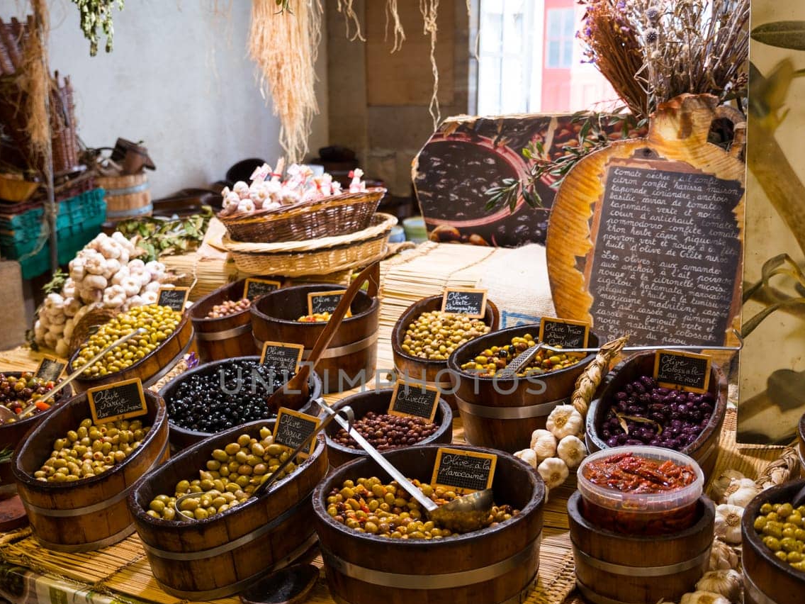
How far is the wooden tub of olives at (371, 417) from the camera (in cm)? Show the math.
Endpoints: (324, 434), (451, 408)
Real size ≈ 38.8 cm
Apparent size = √((451 - 324)² + (434 - 408)²) = 130 px
Focal length ≈ 860 px
Depth = focal length · real size / apparent size = 860 · 38.8 / 130 = 256.7 cm
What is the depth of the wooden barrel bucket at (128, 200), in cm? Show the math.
Endpoints: (105, 200), (150, 190)
Real size ≈ 28.0 cm
Apparent size = √((150 - 105)² + (200 - 190)²) = 46 px
Depth = focal length · real size / apparent size = 860 · 28.0 / 46 = 523.5 cm
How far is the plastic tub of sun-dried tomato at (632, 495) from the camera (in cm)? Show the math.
Endpoints: (577, 488), (703, 488)
Real size ≈ 27.6 cm
Apparent size = 703 - 577 = 126 px
Depth = focal length · real size / apparent size = 860 · 27.6 / 126 = 188.4 cm
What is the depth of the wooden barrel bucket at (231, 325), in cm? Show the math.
Endpoints: (230, 283), (243, 356)
Real size ≈ 31.3 cm
Apparent size = √((243 - 230)² + (356 - 283)²) = 74 px
Depth = focal length · real size / apparent size = 860 · 31.3 / 74 = 363.8 cm
